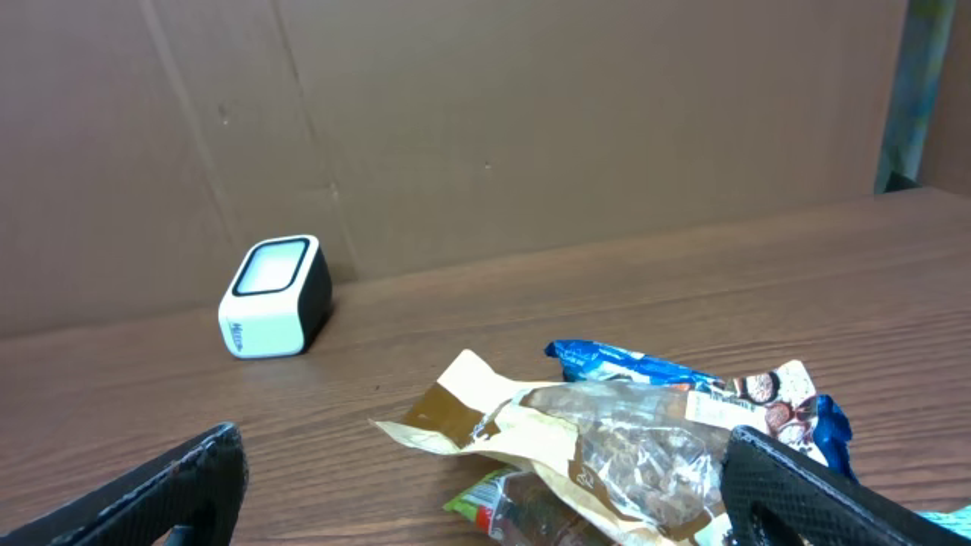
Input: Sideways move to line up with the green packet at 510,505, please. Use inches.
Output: right: 0.6
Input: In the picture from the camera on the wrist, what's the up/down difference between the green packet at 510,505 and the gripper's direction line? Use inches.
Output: down: 6.1
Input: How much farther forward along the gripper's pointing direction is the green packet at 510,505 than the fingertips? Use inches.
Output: 4.6
